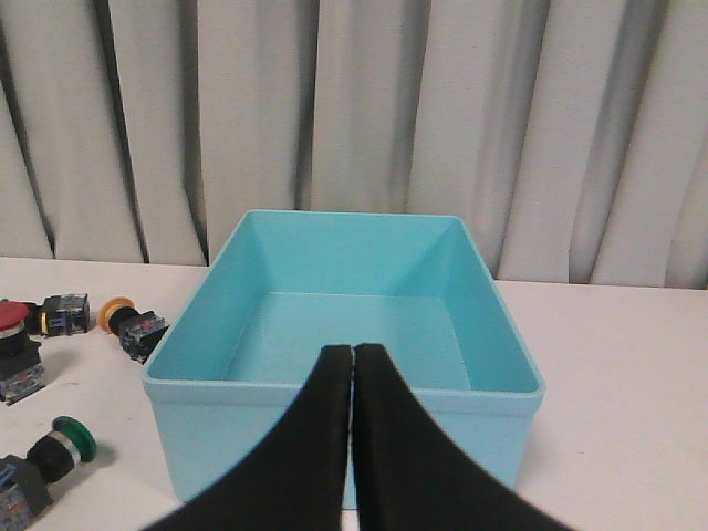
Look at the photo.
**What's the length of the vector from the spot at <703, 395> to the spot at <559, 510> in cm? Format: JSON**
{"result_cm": 22.0}

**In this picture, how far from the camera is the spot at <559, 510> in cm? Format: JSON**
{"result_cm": 37.4}

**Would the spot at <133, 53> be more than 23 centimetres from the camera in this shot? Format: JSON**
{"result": true}

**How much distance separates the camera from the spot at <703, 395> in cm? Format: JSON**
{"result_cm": 49.7}

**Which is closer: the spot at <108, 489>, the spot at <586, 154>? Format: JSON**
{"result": "spot at <108, 489>"}

